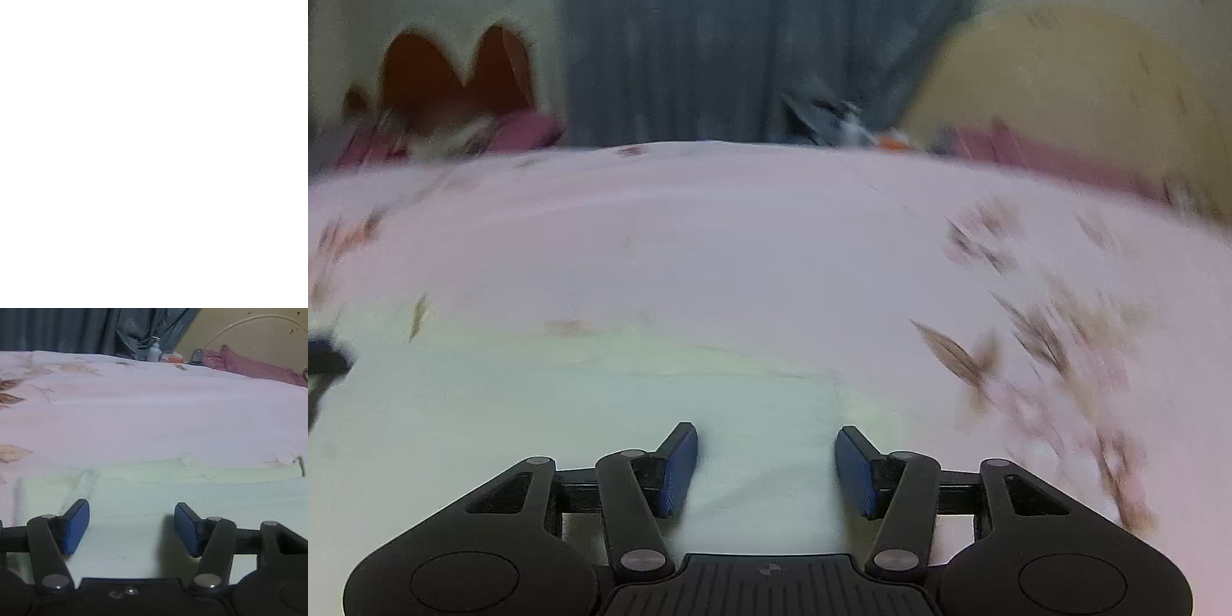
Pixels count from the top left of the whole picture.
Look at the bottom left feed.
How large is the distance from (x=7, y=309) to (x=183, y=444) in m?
1.328

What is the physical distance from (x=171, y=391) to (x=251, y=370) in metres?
1.409

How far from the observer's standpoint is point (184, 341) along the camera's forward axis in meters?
1.444

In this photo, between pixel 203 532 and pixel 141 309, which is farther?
pixel 141 309

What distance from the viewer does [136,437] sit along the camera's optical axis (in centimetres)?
23.2

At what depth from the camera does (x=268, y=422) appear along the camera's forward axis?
340mm

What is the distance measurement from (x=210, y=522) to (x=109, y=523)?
67mm

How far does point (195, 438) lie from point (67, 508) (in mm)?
151

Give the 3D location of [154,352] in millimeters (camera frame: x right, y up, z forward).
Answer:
(7, 581, 1291)

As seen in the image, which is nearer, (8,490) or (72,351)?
(8,490)

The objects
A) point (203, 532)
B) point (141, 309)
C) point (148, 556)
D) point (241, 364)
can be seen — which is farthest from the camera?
point (241, 364)

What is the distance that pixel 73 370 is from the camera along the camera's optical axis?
290mm

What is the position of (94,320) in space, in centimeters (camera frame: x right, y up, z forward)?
(-30.5, 75.2, 119.6)

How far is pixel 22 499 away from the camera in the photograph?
5.88 inches

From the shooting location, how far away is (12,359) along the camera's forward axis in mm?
282

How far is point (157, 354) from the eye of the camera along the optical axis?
4.276 feet

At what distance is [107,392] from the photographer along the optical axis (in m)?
0.272
